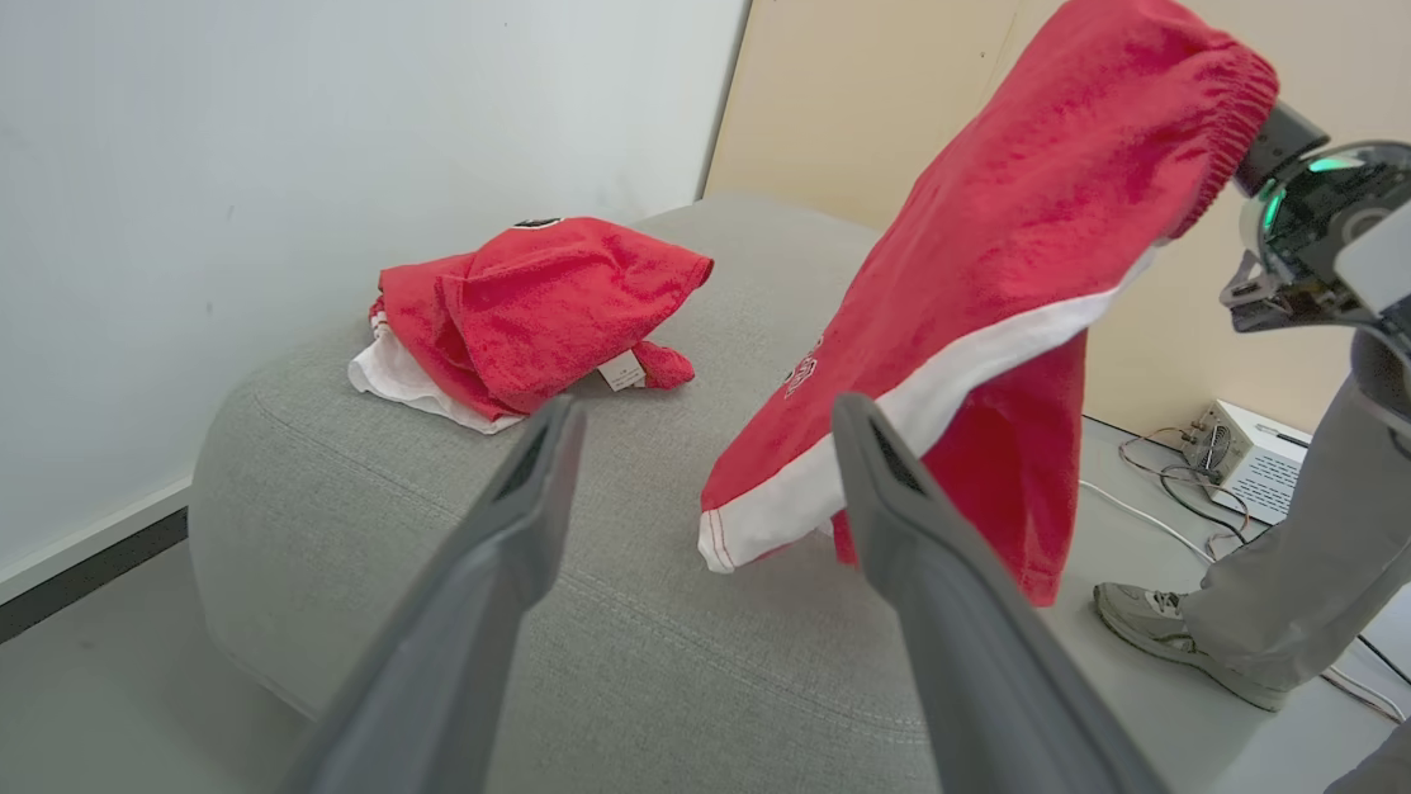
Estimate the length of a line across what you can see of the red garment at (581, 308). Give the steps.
Real size ≈ 19.5 cm
Endpoints: (401, 341), (695, 288)
Apparent size = sqrt((695 - 401)^2 + (341 - 288)^2) = 299 px
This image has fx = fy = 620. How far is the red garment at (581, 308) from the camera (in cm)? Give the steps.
Distance = focal length * real size / apparent size = 620 * 19.5 / 299 = 40.4 cm
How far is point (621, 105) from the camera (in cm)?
114.0
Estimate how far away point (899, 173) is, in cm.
139.8
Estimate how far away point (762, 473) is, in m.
0.28
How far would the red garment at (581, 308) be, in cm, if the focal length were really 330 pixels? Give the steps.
Distance = focal length * real size / apparent size = 330 * 19.5 / 299 = 21.5 cm
